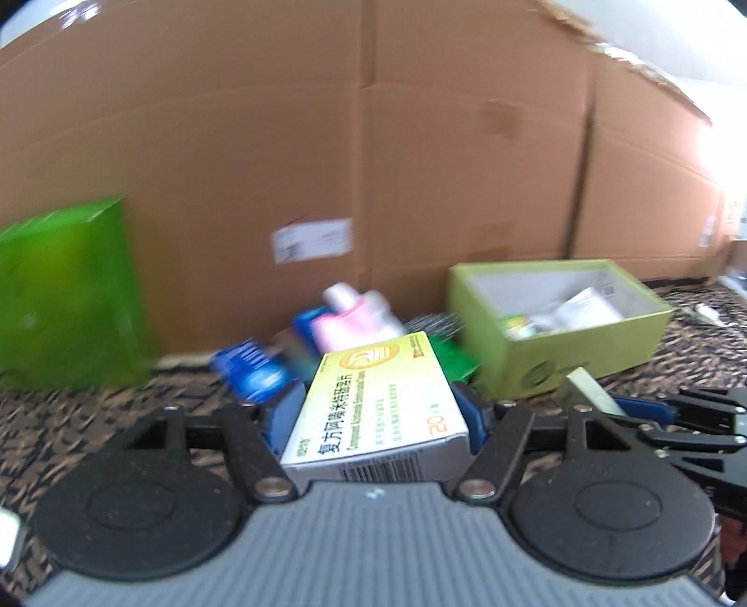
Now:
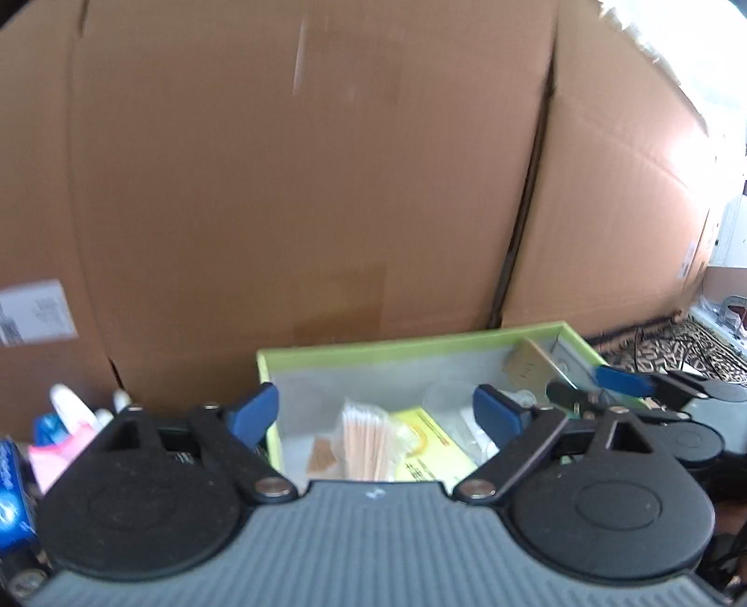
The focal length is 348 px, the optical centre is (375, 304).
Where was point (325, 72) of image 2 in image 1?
[489, 124]
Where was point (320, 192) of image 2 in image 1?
[487, 182]
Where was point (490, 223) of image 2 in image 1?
[562, 200]
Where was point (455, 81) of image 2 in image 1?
[543, 126]
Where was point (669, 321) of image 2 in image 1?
[701, 285]
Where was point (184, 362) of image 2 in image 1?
[412, 270]
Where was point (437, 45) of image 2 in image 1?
[534, 108]
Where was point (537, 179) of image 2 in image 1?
[586, 175]
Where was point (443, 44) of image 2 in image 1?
[536, 107]
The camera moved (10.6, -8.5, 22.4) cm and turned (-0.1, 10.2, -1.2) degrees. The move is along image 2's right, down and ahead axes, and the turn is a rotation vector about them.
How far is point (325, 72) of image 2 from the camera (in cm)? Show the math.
Match in image 1: (489, 124)
Lens distortion: too large to triangulate
Estimated depth ≈ 16.8 cm
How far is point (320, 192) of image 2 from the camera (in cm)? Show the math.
Match in image 1: (487, 182)
Lens distortion: too large to triangulate
Estimated depth ≈ 20.6 cm
